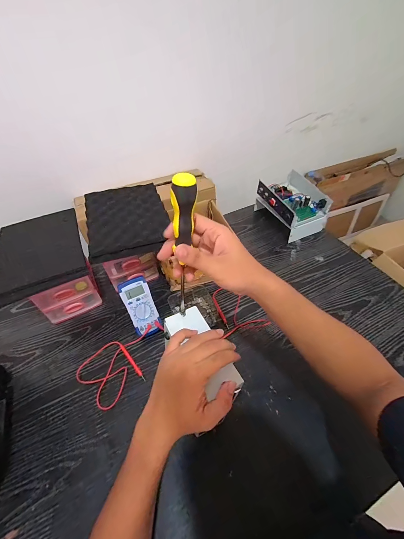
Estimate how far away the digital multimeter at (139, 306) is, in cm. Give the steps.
Opposite edges: (129, 280), (150, 335)
True span: about 14.3 cm
Apparent span = sqrt((150 - 129)^2 + (335 - 280)^2) = 59 px
Focal length: about 240 px
Distance from the camera = focal length * true span / apparent span = 240 * 14.3 / 59 = 58.2 cm
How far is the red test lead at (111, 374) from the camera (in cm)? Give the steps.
Opposite edges: (81, 384), (143, 335)
True span: about 17.5 cm
Apparent span = sqrt((143 - 81)^2 + (384 - 335)^2) = 79 px
Distance from the camera = focal length * true span / apparent span = 240 * 17.5 / 79 = 53.2 cm
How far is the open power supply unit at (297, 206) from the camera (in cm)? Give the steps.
Opposite edges: (260, 179), (316, 233)
True span: about 26.5 cm
Apparent span = sqrt((316 - 260)^2 + (233 - 179)^2) = 78 px
Distance from the camera = focal length * true span / apparent span = 240 * 26.5 / 78 = 81.5 cm
